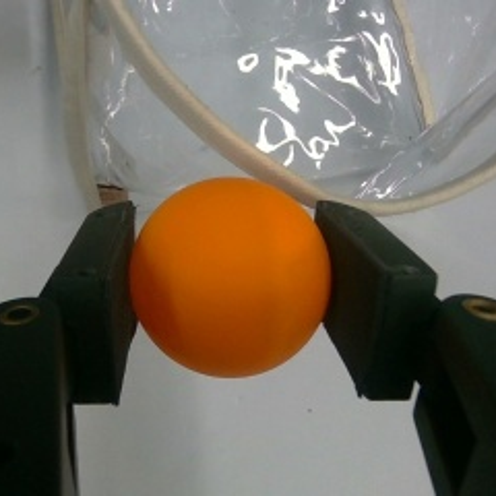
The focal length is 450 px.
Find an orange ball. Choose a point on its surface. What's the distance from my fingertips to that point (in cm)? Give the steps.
Where the fingertips would meet: pixel (228, 282), depth ≈ 11.2 cm
Orange ball: pixel (228, 259), depth ≈ 8.8 cm
Ahead = object depth − fingertip depth = 8.8 − 11.2 = -2.4 cm
Right of the fingertips ≈ -0.2 cm
Down from the fingertips ≈ -0.6 cm
Distance = √(ahead² + right² + down²) = √((-2.4)² + (-0.2)² + (-0.6)²) = 2.5 cm
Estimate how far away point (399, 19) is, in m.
0.312
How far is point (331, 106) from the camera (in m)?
0.312
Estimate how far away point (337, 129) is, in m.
0.310
